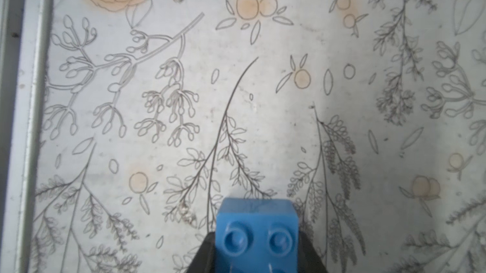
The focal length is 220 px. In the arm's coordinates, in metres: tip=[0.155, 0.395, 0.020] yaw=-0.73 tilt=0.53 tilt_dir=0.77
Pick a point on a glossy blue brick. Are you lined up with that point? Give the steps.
Glossy blue brick: at (257, 264)
Spot straight below the gripper: (256, 243)
Error right in the image ≈ -0.001 m
Error up in the image ≈ -0.001 m
Image right, in the arm's axes = (cos(yaw), sin(yaw)) = (cos(-0.73), sin(-0.73)) = (0.745, -0.667)
Image up, in the arm's axes = (-sin(yaw), cos(yaw)) = (0.667, 0.745)
Move = error right × image right + error up × image up = -0.001 × (0.745, -0.667) + (-0.001) × (0.667, 0.745) = (-0.001, 0.000) m
New position = tip + move = (0.155, 0.395) + (-0.001, 0.000) = (0.154, 0.395) m
Distance to move = √((-0.001)² + 0.000²) = 0.001 m
Lined up (within 0.02 m)? 0.001 < 0.02, so yes
